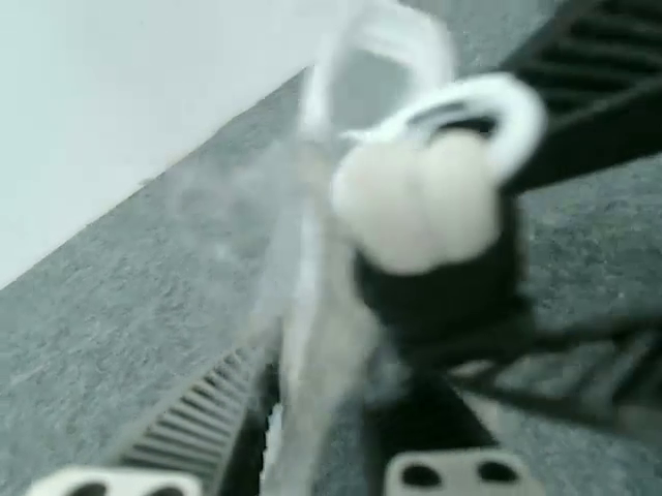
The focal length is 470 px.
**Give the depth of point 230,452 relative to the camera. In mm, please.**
80 millimeters

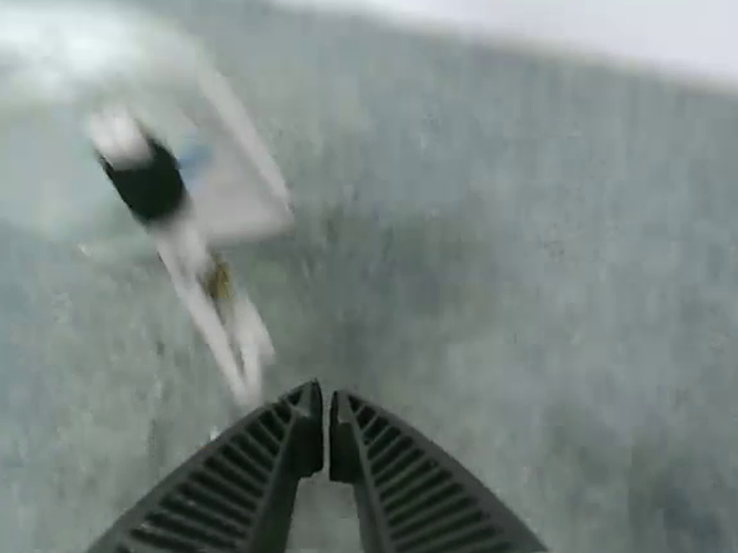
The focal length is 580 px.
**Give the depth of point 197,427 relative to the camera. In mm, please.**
304 millimeters

